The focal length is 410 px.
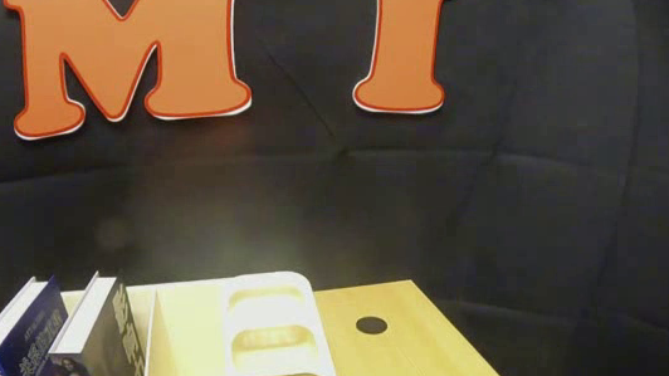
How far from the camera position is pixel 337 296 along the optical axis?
72.9 cm

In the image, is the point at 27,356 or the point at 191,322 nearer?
the point at 27,356

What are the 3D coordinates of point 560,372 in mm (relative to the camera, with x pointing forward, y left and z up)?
(753, -549, -453)

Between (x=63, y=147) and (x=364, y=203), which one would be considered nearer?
(x=63, y=147)

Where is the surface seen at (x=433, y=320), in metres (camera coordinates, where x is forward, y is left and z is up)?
(0.665, -0.179, -0.257)

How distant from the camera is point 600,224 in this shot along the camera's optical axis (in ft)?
2.23

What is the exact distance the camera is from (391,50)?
61.1 cm

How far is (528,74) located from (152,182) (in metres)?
0.70

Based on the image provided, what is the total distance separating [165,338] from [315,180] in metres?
0.36

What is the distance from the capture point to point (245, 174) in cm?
63.1

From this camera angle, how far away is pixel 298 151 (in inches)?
25.18

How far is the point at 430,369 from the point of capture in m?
0.53

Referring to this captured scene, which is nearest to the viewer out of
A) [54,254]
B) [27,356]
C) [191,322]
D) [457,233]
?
[27,356]

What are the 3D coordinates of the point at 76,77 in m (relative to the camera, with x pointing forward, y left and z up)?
(0.484, 0.360, 0.204)

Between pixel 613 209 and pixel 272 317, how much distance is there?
0.68 metres

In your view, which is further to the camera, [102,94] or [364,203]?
[364,203]

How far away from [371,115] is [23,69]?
549 millimetres

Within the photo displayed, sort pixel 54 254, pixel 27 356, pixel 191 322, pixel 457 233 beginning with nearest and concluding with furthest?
pixel 27 356 → pixel 191 322 → pixel 54 254 → pixel 457 233

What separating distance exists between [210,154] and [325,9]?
0.31 metres

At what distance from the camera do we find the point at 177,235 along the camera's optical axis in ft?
2.09

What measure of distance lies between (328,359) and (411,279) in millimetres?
493

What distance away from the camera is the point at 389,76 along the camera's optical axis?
2.061 ft

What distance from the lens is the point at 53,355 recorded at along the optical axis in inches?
8.96
